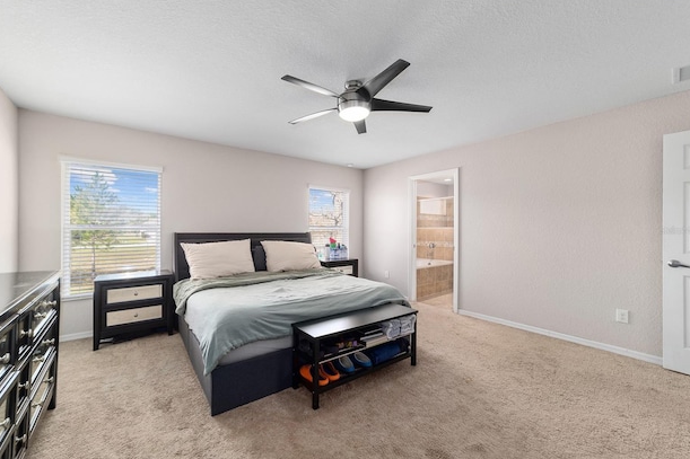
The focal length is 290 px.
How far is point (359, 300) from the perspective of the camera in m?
2.65

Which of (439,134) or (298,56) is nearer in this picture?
(298,56)

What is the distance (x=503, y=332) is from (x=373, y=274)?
2.55 m

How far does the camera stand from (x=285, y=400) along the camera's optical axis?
2.07m

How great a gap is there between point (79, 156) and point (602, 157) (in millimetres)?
5557

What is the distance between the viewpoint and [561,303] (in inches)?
131

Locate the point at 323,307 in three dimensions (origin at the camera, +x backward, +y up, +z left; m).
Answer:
(-2.42, -0.65, 0.18)

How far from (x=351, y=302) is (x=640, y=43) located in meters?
2.71

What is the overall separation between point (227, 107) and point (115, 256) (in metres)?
2.22

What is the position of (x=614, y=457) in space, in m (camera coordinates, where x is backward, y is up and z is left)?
(-1.62, -1.24, -1.47)

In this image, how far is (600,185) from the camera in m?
3.07

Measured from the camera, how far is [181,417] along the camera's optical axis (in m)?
1.87

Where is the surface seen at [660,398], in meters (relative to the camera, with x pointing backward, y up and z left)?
(-2.18, -1.24, -2.30)

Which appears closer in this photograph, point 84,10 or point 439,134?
point 84,10

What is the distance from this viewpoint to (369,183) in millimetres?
5706

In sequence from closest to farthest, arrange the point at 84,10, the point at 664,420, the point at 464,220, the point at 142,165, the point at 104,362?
1. the point at 84,10
2. the point at 664,420
3. the point at 104,362
4. the point at 142,165
5. the point at 464,220

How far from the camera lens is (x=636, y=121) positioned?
2.85 meters

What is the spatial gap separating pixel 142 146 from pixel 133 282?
1662 millimetres

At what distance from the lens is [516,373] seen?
8.25ft

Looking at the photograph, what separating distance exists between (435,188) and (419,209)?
5.70 ft

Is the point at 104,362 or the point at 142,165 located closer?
the point at 104,362

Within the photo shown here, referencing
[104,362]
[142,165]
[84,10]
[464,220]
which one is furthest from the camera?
[464,220]

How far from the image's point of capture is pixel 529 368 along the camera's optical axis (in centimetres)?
262
